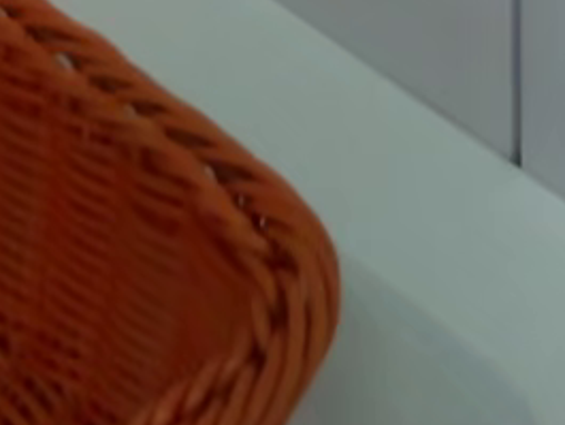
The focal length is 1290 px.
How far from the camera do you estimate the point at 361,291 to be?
12.93 inches

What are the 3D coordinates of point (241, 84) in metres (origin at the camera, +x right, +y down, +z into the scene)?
(-0.012, -0.037, 0.382)

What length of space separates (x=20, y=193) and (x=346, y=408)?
0.300 feet

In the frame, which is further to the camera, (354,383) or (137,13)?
(137,13)

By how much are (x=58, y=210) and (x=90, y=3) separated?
0.460 ft

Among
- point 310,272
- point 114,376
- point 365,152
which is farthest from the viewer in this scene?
point 365,152

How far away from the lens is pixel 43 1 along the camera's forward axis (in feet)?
0.922

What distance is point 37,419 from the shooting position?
303 mm

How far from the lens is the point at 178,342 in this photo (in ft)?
0.889

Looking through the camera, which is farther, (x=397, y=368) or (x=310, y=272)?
(x=397, y=368)

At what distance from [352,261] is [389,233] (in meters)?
0.013

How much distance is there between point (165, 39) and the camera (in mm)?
398

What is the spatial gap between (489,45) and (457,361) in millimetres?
80

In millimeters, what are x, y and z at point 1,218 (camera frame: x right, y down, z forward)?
(-67, 2, 306)

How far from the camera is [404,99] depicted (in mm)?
371

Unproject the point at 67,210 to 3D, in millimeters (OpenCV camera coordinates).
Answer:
(-48, 0, 285)

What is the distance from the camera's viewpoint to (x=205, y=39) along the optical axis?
0.397m

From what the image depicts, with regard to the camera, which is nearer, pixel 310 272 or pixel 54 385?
pixel 310 272

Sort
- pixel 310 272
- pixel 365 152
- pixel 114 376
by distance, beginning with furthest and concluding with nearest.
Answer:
1. pixel 365 152
2. pixel 114 376
3. pixel 310 272

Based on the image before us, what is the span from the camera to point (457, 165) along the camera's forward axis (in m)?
0.353

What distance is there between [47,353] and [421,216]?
104 mm

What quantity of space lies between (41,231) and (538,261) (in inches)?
4.92

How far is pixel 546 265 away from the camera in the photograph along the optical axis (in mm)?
328
